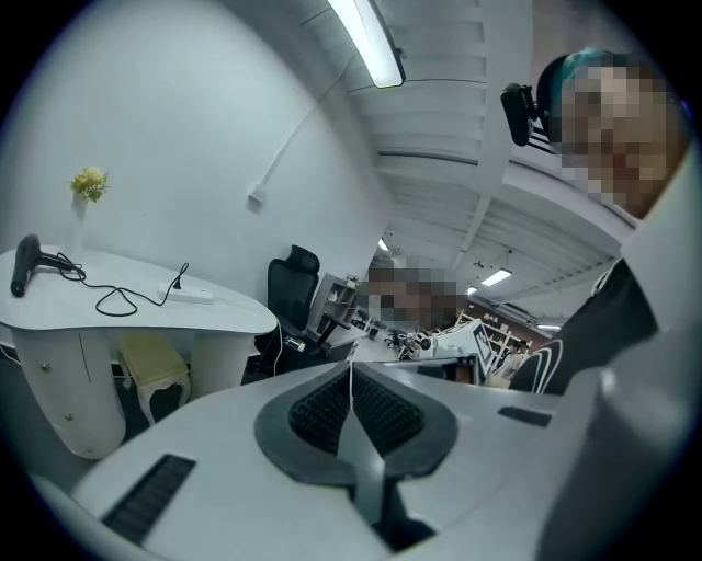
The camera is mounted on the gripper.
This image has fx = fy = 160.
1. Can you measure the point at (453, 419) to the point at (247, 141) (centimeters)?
The estimated distance from the point at (247, 141) to the point at (453, 419) is 122.8 cm.
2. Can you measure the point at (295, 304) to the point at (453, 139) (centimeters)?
The estimated distance from the point at (453, 139) to the point at (295, 304) is 193.2 cm.
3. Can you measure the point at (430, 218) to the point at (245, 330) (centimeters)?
The estimated distance from the point at (245, 330) to the point at (430, 218) is 273.4 cm.
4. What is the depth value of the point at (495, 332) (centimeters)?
The point at (495, 332) has a depth from the camera of 374.8 cm.
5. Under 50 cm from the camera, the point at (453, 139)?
no
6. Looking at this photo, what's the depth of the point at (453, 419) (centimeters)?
The point at (453, 419) appears at a camera distance of 4.1 cm.
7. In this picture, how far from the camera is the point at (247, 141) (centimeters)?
The range from the camera to the point at (247, 141) is 67.9 cm.
